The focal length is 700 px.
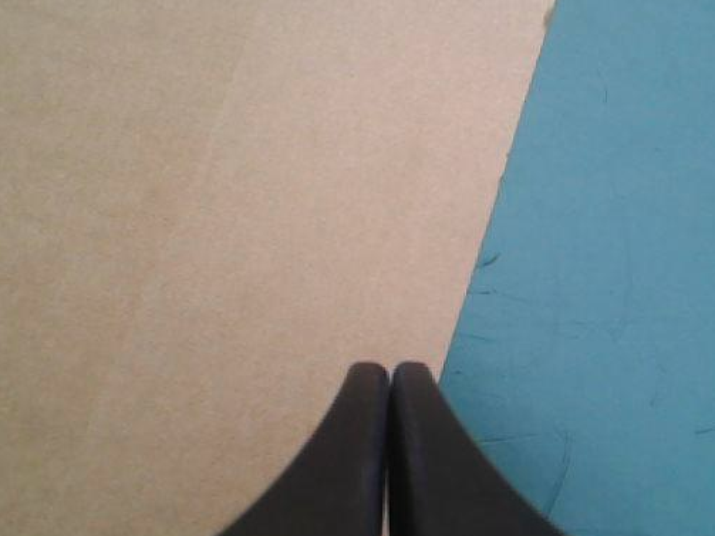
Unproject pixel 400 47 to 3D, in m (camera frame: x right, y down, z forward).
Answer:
(0.015, -0.078, 0.245)

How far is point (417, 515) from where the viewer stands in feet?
0.25

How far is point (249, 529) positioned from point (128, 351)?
170 millimetres

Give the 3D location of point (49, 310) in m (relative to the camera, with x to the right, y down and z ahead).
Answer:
(-0.100, 0.014, 0.234)

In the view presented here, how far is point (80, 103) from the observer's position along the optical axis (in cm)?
24.7

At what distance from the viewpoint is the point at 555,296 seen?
0.748 ft

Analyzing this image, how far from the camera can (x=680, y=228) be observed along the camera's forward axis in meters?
0.23

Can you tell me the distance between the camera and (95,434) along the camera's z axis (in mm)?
227

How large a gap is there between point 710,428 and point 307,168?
15.3 cm

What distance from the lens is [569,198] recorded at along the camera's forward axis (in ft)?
0.77

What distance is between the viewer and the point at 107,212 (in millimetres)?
239

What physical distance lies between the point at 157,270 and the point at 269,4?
103 millimetres

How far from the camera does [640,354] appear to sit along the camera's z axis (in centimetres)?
22.4

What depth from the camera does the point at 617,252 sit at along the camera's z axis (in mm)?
229

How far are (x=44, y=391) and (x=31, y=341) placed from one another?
0.055 ft

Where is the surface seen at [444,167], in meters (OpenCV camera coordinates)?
(0.030, -0.034, 0.237)

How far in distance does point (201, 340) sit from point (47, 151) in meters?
0.09

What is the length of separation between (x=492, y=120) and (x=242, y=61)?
0.09 metres
